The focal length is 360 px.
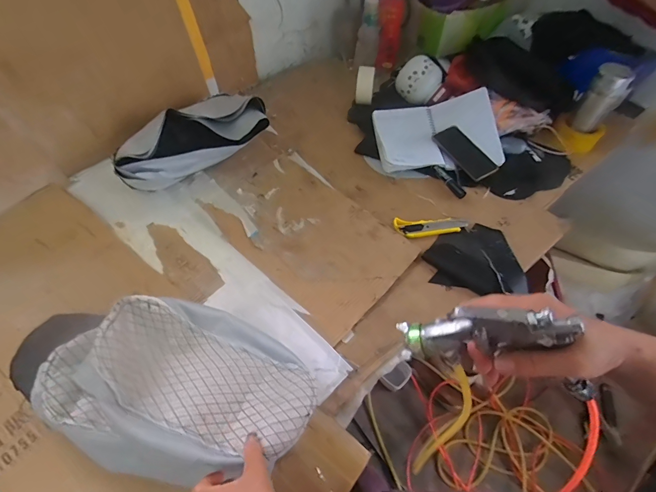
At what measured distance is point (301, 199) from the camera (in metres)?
0.786

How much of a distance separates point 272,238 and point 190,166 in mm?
242

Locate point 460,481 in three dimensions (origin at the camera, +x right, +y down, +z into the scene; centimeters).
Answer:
(40.3, 71.7, 109.2)

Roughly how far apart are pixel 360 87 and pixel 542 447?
3.954 feet

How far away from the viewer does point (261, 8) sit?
95.1cm

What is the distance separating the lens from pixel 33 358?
1.777 feet

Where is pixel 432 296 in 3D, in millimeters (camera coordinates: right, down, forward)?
(198, 95, 680)

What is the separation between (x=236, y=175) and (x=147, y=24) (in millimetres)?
356

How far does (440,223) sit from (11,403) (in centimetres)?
80.7

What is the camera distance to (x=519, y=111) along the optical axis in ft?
2.723

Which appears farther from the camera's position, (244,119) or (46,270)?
(244,119)

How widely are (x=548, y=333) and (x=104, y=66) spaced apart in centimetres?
91.6

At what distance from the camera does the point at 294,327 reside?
0.640 metres

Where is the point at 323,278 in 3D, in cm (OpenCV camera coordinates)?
(-0.9, 6.3, 69.3)

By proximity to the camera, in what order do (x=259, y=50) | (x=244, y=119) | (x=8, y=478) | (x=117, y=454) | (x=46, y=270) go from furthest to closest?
(x=259, y=50)
(x=244, y=119)
(x=46, y=270)
(x=8, y=478)
(x=117, y=454)

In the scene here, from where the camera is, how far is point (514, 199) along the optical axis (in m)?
0.790

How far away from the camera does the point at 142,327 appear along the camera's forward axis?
52.1 centimetres

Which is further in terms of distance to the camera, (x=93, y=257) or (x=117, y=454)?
(x=93, y=257)

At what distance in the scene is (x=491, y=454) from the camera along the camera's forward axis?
1134mm

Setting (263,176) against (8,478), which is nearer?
(8,478)

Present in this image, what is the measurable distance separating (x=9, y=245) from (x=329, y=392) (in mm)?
687

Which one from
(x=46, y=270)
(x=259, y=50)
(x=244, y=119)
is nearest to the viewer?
(x=46, y=270)

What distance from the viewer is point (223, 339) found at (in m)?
0.565
